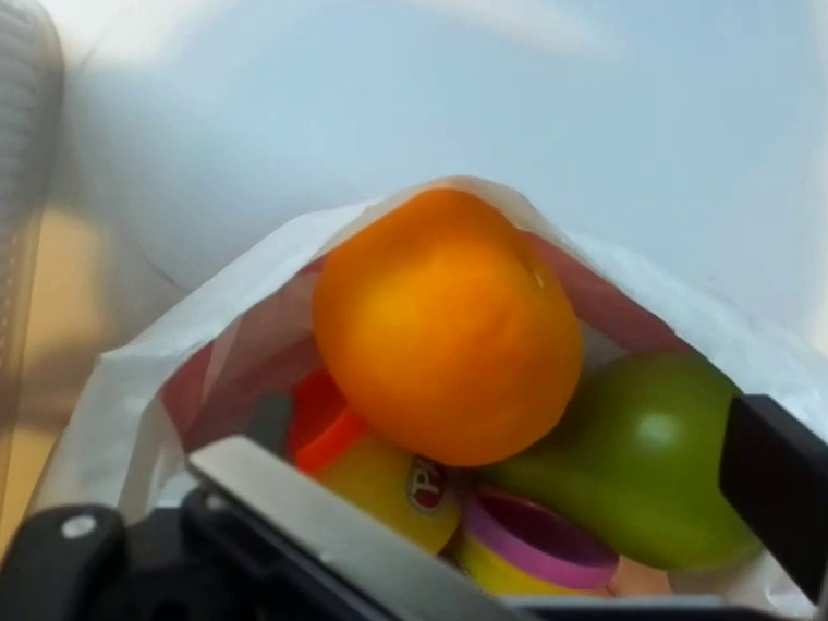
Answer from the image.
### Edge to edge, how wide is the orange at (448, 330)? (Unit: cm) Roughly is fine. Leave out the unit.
6

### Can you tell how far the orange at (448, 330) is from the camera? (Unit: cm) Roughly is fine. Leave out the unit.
19

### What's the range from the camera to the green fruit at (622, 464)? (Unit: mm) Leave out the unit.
221

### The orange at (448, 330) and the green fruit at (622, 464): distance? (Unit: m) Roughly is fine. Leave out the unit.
0.07

